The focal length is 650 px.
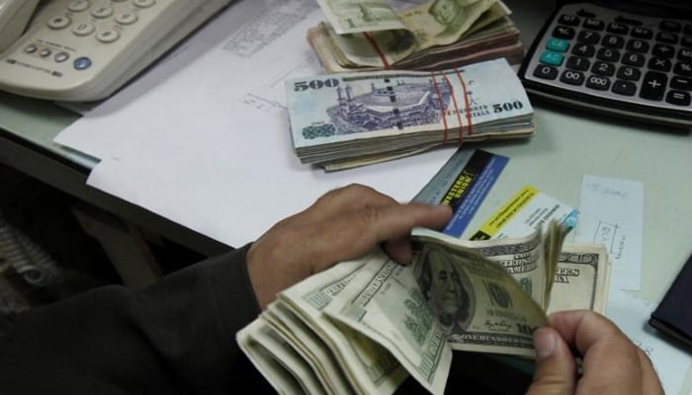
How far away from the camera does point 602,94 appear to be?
60cm

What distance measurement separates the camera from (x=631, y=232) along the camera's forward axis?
510 millimetres

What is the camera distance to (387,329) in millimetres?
441

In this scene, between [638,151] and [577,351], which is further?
[638,151]

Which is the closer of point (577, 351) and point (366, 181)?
point (577, 351)

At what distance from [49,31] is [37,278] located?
447 mm

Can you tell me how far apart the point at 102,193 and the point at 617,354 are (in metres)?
0.48

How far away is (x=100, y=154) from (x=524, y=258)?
17.0 inches

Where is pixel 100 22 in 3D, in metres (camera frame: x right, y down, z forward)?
(-0.28, -0.20, 0.73)

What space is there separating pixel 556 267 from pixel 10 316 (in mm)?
892

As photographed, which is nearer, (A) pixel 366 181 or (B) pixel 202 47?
(A) pixel 366 181

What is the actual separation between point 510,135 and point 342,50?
20 centimetres

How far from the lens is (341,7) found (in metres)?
0.69

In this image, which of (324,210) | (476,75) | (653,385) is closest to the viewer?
(653,385)

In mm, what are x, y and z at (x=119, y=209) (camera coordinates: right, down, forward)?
(-224, 12, 643)

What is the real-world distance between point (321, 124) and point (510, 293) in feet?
0.85

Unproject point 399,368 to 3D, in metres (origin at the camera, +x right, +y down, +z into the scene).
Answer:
(0.04, 0.12, 0.45)

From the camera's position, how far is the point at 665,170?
0.56 metres

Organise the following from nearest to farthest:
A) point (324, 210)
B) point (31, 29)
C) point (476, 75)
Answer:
1. point (324, 210)
2. point (476, 75)
3. point (31, 29)

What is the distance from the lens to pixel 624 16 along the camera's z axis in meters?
0.65

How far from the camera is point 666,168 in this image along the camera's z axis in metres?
0.56

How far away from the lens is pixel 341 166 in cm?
60

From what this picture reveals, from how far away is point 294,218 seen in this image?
20.9 inches
